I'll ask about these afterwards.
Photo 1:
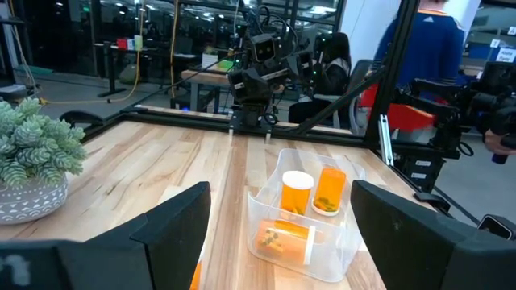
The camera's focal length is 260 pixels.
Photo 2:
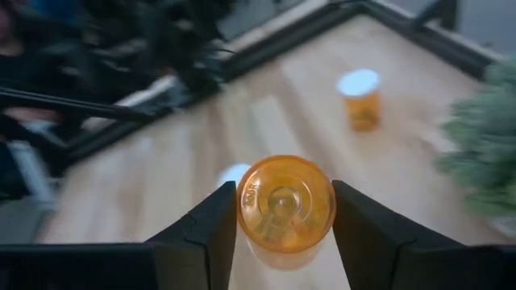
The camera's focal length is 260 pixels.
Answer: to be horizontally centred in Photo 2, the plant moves left.
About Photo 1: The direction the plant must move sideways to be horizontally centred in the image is right.
